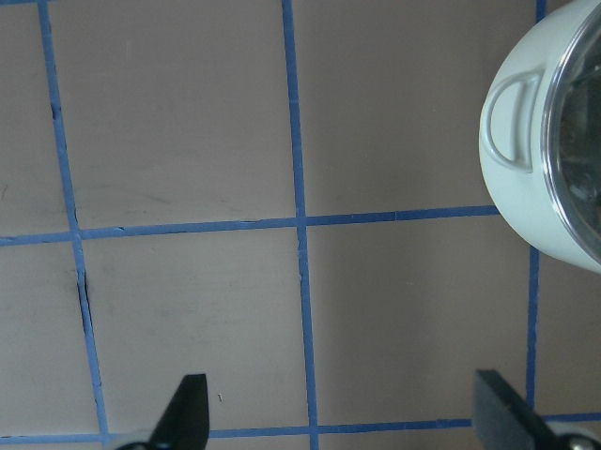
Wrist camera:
Input: How far laterally do the gripper fingers have to travel to be aligned with the lid? (Unit: cm)
Output: right: 23.4
Input: Quick one: depth of the lid? (Unit: cm) Just the number.
Output: 40.0
Input: From the camera's perspective on the wrist, up or down to point at the lid?
Output: up
